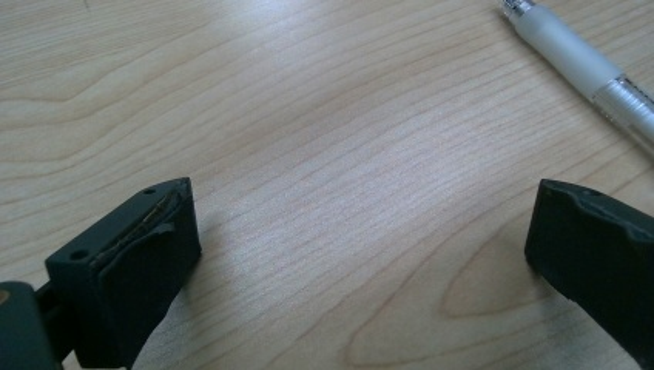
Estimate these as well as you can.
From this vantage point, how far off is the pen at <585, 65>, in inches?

Close to 4.5 inches.

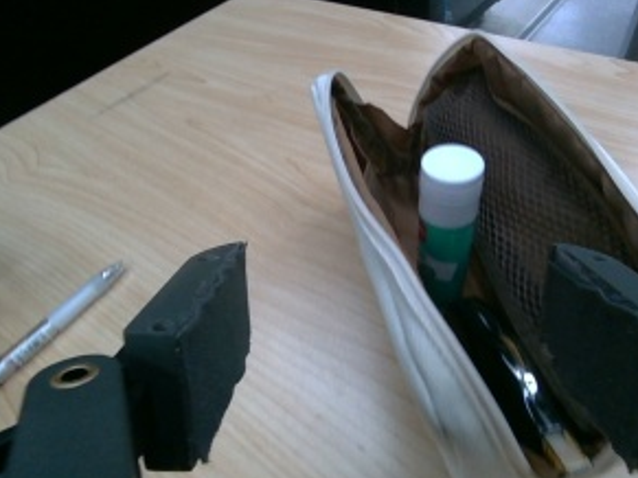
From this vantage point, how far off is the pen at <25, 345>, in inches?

Close to 11.0 inches.

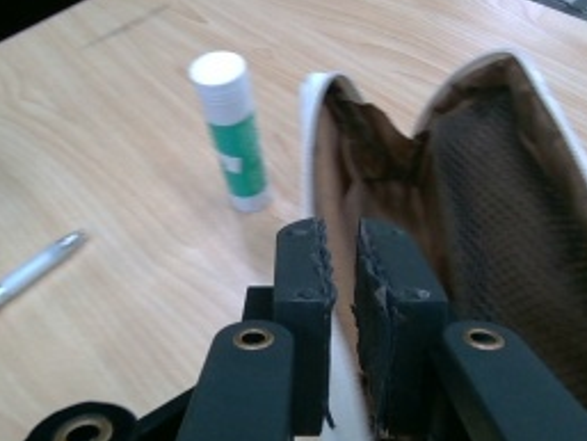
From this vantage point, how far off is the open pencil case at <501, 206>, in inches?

Close to 7.6 inches.

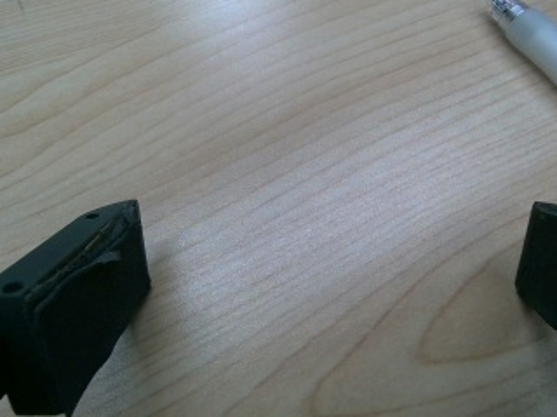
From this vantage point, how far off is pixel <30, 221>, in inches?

Close to 4.3 inches.

